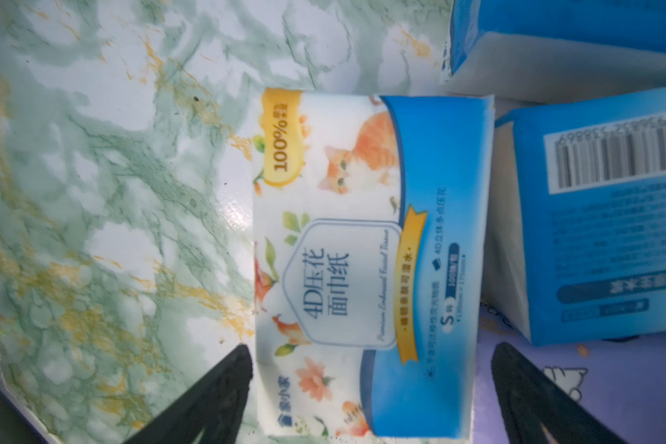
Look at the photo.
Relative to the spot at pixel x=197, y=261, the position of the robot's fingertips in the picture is lower.
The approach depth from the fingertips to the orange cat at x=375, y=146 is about 0.024 meters.
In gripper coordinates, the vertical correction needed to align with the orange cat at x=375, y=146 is 0.070 meters up.
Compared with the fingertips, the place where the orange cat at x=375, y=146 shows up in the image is higher.
